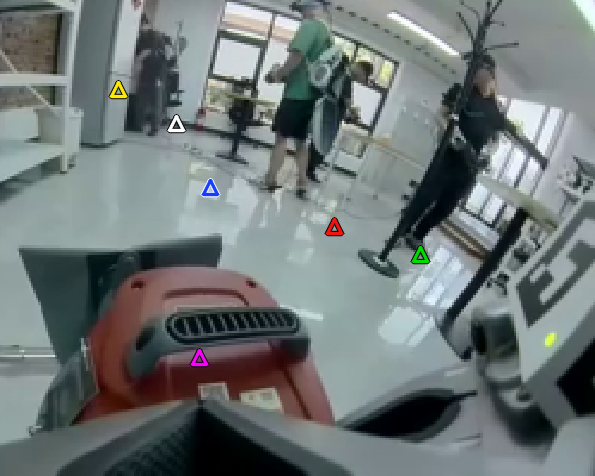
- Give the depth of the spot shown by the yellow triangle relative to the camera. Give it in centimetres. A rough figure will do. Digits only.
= 186
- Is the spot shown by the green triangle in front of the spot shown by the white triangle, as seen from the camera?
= Yes
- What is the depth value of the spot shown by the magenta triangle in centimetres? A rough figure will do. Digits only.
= 16
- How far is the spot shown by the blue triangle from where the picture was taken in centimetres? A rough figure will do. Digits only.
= 185
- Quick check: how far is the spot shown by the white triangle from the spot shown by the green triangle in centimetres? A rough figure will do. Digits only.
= 431
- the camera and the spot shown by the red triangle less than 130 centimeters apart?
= No
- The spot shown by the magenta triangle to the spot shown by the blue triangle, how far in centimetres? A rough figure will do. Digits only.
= 183
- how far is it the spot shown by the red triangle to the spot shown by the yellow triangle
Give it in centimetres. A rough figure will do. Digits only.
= 212
